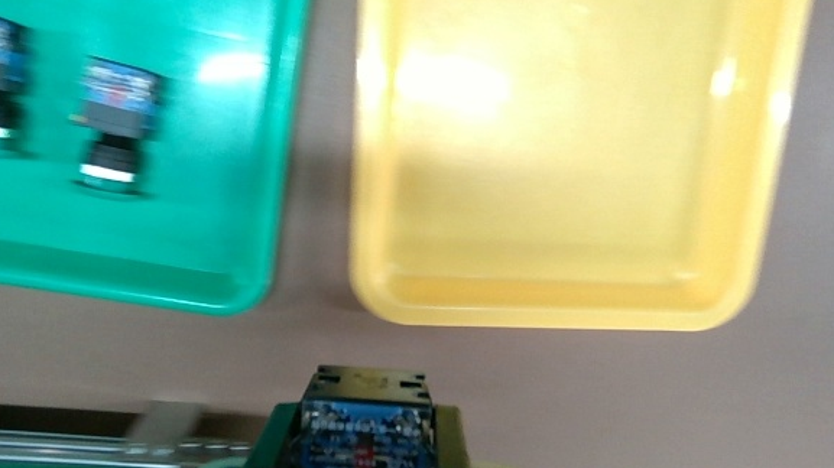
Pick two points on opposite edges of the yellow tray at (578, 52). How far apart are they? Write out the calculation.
Actual span ~ 26.7 cm
Edges: (357, 99), (789, 110)
Span in pixels = sqrt((789 - 357)**2 + (110 - 99)**2) = 432 px
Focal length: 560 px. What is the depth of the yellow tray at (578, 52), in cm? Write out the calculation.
Distance from the camera = focal length * actual span / span in pixels = 560 * 26.7 / 432 = 34.6 cm
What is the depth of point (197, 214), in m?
0.358
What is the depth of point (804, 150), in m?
0.382
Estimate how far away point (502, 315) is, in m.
0.363
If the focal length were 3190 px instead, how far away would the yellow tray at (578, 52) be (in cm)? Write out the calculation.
Distance from the camera = focal length * actual span / span in pixels = 3190 * 26.7 / 432 = 197.2 cm
